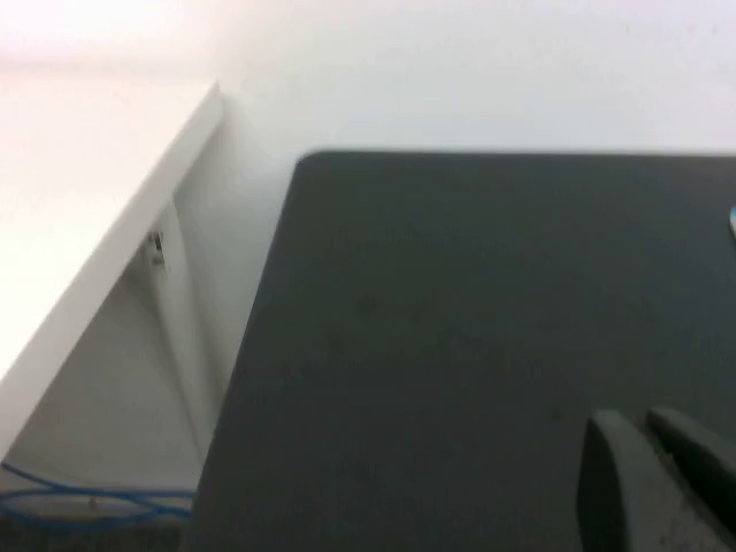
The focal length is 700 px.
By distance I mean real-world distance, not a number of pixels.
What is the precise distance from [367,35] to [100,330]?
1.594ft

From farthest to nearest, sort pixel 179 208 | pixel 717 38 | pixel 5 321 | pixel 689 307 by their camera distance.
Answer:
pixel 179 208 → pixel 717 38 → pixel 689 307 → pixel 5 321

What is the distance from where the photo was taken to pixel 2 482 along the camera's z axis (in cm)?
109.3

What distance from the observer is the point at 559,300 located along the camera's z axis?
482mm

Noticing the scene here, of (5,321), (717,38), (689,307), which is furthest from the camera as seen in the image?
(717,38)

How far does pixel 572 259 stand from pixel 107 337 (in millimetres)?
588

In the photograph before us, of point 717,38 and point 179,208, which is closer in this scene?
point 717,38

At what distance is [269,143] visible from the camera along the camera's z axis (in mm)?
703

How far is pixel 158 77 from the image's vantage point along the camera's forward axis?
67.9cm

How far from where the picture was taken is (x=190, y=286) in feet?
2.58

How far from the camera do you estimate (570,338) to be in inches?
17.79

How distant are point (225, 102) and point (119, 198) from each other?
21.3 centimetres

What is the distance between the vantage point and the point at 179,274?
29.67 inches

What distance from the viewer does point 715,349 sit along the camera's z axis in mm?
441

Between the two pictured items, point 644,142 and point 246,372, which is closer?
point 246,372

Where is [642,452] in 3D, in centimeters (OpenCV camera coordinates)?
(3.7, 2.3, 9.5)

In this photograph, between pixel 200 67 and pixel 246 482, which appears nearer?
pixel 246 482

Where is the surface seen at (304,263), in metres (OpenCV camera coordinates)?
(-0.050, -0.014, 0.523)

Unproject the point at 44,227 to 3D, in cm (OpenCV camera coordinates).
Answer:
(-22.2, -3.8, 47.9)

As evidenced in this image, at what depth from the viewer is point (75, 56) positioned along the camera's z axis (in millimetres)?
675

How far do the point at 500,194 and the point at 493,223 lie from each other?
0.154ft

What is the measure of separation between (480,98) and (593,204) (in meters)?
0.15

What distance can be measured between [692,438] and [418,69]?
1.922 ft
